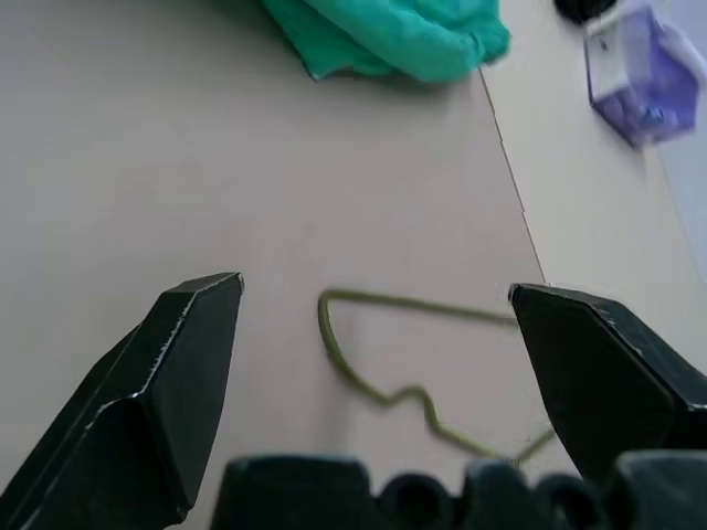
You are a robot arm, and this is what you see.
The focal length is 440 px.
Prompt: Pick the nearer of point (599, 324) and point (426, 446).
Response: point (599, 324)

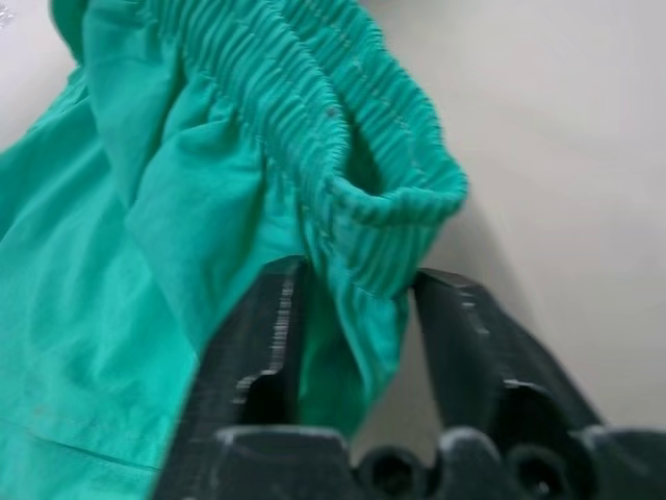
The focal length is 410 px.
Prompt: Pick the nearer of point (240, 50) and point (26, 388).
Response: point (240, 50)

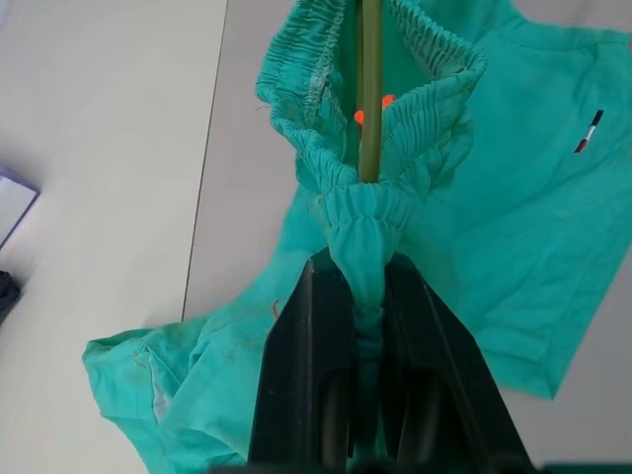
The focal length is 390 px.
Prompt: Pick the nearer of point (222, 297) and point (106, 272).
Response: point (222, 297)

